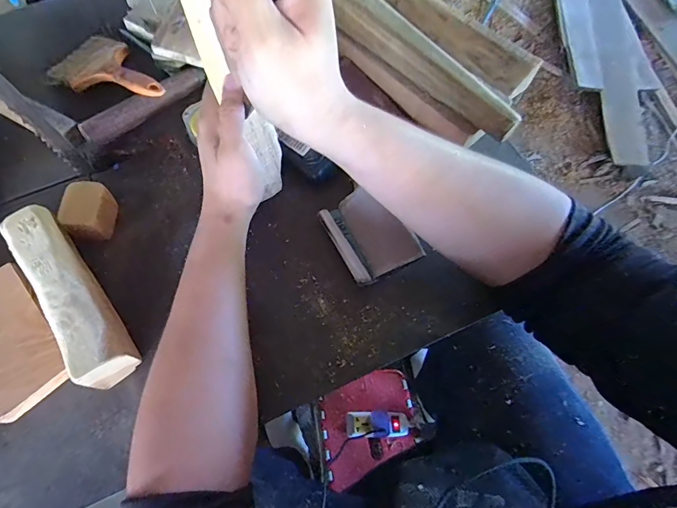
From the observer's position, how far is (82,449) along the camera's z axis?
1.020ft

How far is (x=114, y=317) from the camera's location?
337 mm

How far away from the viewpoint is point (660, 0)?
1.619m

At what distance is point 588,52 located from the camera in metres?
1.565

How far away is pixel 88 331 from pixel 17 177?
0.250 meters

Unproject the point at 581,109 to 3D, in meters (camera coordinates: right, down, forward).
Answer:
(0.875, -0.527, 1.478)

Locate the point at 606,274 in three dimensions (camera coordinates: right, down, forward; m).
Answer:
(0.200, 0.015, 0.306)

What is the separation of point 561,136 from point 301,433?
54.08 inches

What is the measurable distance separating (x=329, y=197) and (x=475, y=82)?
7.11 inches

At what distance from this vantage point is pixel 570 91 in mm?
1477

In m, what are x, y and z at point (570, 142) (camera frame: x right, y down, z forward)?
(0.826, -0.402, 1.457)

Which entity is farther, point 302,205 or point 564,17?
point 564,17

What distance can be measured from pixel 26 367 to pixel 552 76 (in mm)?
1775

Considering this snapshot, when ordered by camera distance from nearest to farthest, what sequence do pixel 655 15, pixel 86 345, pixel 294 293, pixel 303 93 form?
pixel 303 93
pixel 86 345
pixel 294 293
pixel 655 15

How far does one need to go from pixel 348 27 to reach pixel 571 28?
167.1cm

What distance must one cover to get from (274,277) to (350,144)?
16.9 cm

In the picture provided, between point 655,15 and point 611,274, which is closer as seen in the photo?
point 611,274

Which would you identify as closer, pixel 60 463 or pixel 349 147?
pixel 349 147

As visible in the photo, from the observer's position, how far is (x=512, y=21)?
1648 millimetres

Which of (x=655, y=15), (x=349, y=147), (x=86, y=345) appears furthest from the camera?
(x=655, y=15)

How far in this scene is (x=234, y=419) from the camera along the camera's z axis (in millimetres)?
282

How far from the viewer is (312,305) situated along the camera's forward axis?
36.8 centimetres

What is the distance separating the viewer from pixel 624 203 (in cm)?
133.8
